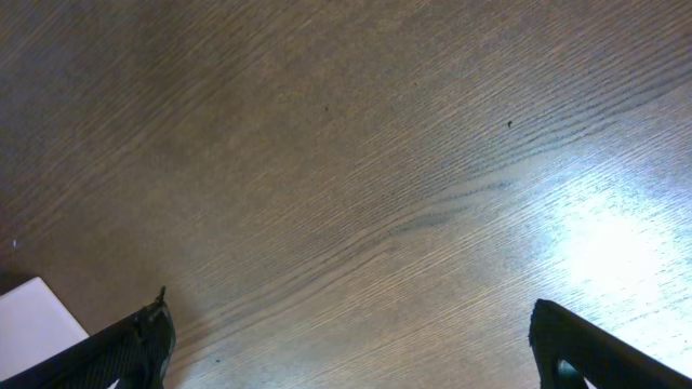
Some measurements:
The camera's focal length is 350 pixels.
<question>i need the depth for the surface at (423,44)
Tell me briefly.</question>
<answer>Its depth is about 9.0 in.</answer>
<question>Depth reading at the surface at (293,113)? Tell me briefly.</question>
<answer>It's 9.8 in away.</answer>
<question>Depth to the surface at (378,54), please. Tell me briefly.</question>
<answer>Approximately 9.2 in.</answer>
<question>distance camera the surface at (567,144)
Tell me briefly.</question>
<answer>Close to 9.4 in.</answer>
